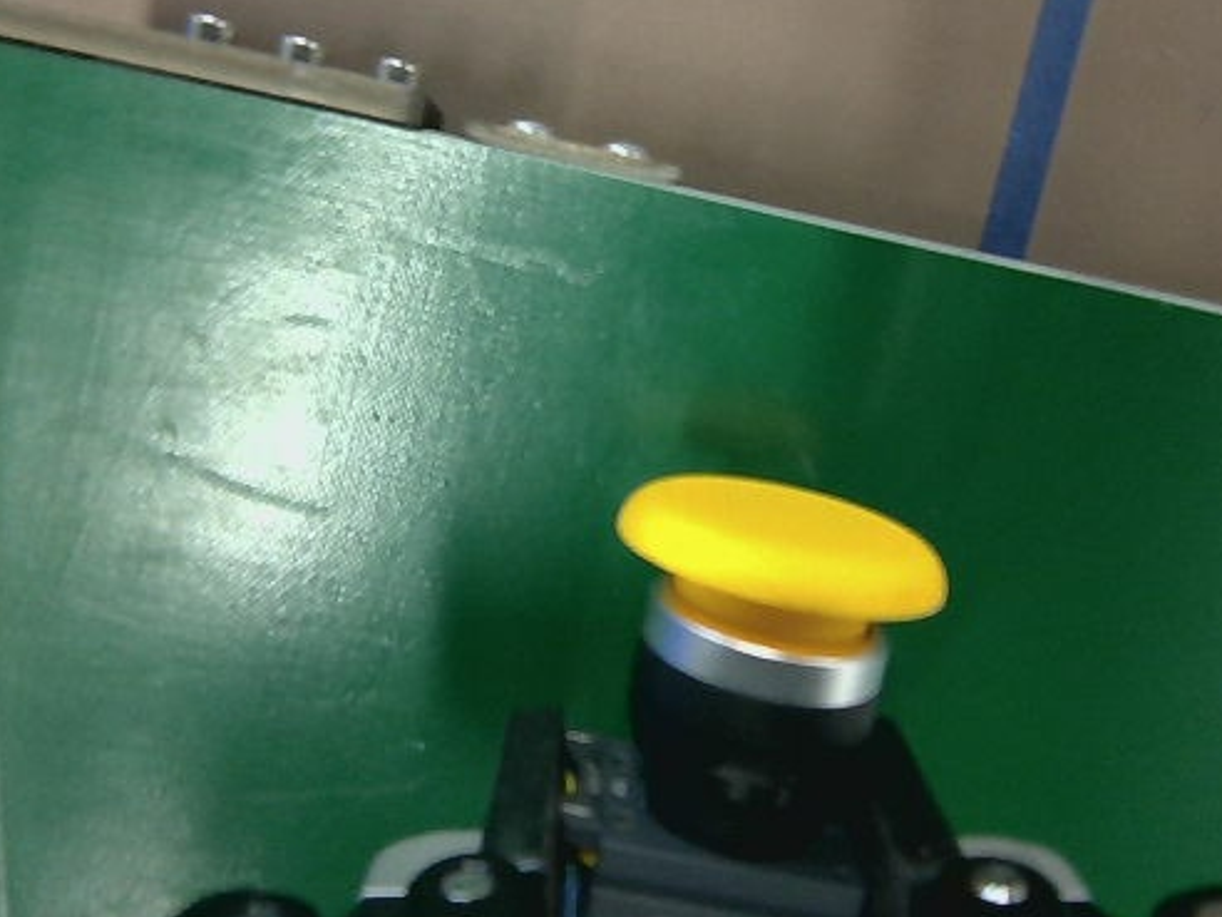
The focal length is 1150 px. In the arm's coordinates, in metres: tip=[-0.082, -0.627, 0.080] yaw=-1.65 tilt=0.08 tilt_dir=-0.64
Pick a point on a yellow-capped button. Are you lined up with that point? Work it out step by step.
Yellow-capped button: at (776, 562)
Where the gripper would land: (719, 780)
Offset right in the image ≈ 0.004 m
Offset up in the image ≈ 0.035 m
Image right, in the arm's axes = (cos(yaw), sin(yaw)) = (cos(-1.65), sin(-1.65)) = (-0.079, -0.997)
Image up, in the arm's axes = (-sin(yaw), cos(yaw)) = (0.997, -0.079)
Move = offset right × image right + offset up × image up = 0.004 × (-0.079, -0.997) + 0.035 × (0.997, -0.079) = (0.035, -0.007) m
Goal = tip + move = (-0.082, -0.627) + (0.035, -0.007) = (-0.047, -0.634) m
Length of the move = √(0.035² + (-0.007)²) = 0.036 m
Lined up (within 0.02 m)? 0.036 ≥ 0.02, so no
